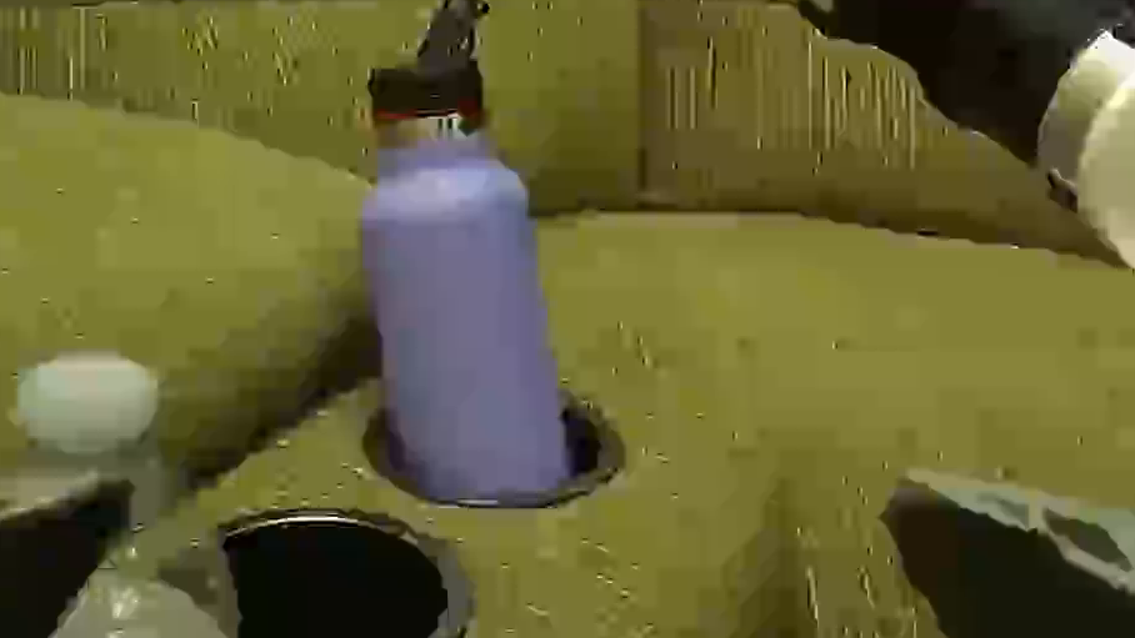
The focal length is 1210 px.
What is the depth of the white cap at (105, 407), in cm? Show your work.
True size ≈ 2.8 cm
Edge pixels: (15, 407), (158, 407)
Size in the image = 158 - 15 = 143 px
Depth = focal length · true size / size in the image = 1210 · 2.8 / 143 = 23.7 cm
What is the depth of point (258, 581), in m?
0.43
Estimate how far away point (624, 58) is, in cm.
109.9
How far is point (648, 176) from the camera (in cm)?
114.2
